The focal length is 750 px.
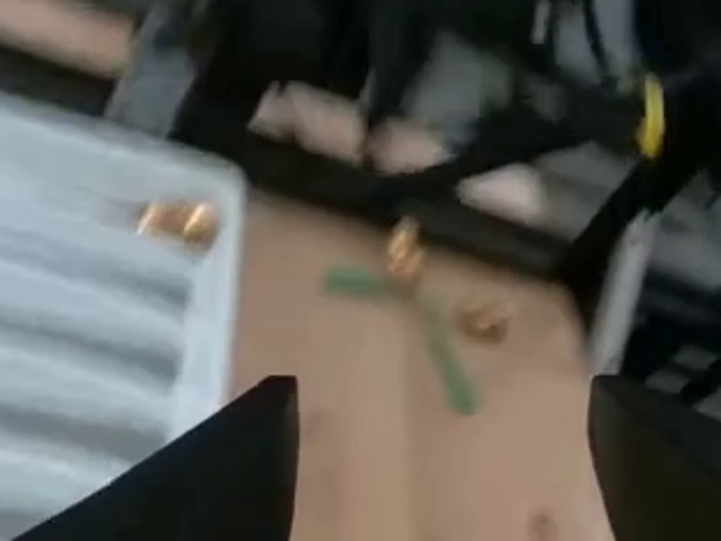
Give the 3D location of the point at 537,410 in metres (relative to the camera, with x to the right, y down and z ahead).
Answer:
(0.141, 0.112, 0.588)

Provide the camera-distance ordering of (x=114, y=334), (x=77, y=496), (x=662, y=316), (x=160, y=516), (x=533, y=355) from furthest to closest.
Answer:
(x=662, y=316) → (x=533, y=355) → (x=114, y=334) → (x=77, y=496) → (x=160, y=516)

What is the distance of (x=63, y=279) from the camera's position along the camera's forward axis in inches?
18.38

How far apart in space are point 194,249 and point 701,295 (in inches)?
21.81

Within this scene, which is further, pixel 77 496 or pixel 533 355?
pixel 533 355

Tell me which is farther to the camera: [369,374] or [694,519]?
[369,374]

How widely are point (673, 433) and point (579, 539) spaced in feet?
1.58

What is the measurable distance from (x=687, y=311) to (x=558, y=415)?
0.842ft

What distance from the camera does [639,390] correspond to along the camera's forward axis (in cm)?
9.8

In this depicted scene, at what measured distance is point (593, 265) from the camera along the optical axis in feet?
2.30

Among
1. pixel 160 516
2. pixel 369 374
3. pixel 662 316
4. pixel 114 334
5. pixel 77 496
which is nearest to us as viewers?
pixel 160 516

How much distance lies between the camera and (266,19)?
53.2 centimetres

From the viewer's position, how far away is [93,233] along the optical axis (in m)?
0.50

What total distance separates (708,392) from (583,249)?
259 mm

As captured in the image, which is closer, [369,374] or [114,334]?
[114,334]

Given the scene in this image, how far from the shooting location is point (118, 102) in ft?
1.97

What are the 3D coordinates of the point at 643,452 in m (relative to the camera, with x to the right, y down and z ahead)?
(0.034, 0.022, 0.087)

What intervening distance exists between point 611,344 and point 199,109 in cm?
40.3

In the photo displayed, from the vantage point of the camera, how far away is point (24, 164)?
0.52 m

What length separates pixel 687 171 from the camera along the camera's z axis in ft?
2.04

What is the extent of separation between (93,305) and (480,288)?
1.118 ft

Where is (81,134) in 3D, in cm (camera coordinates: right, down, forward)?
(-19.3, -9.4, 52.0)

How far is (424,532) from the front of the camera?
0.47 metres
